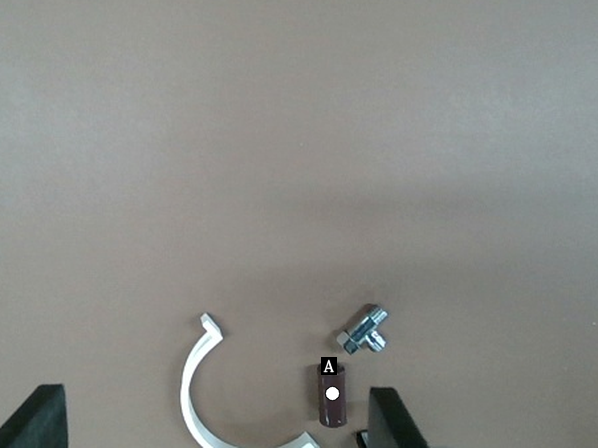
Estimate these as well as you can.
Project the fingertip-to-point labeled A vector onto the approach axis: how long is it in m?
0.362 m
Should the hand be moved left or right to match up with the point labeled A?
Right
